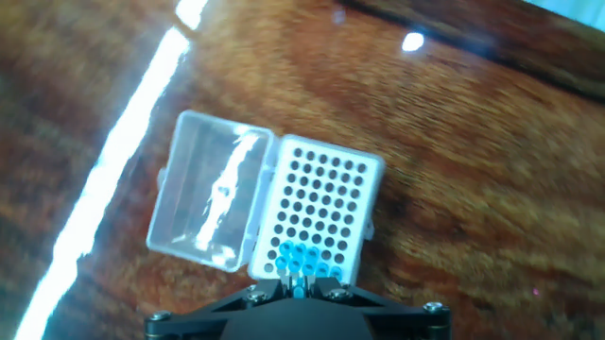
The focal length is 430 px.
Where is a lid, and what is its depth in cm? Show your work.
Location: (215, 187)
Endpoints: (195, 260), (231, 122)
Size in pixels = √((231 − 195)² + (260 − 122)²) = 143 px
True size ≈ 13.5 cm
Distance = focal length × true size ÷ size in pixels = 430 × 13.5 ÷ 143 = 40.6 cm
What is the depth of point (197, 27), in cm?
41.1
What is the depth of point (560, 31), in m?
0.386
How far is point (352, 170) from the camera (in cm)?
33.9
